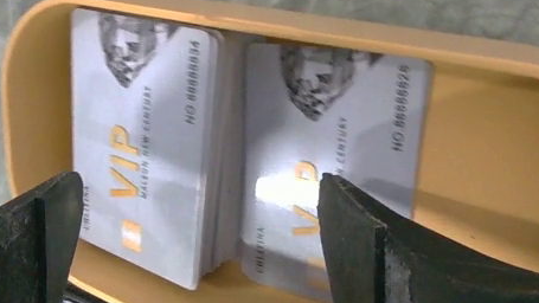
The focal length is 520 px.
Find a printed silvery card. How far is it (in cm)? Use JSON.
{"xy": [333, 100], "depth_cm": 15.3}
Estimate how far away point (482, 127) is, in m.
0.138
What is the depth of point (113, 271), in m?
0.184
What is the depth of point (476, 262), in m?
0.080
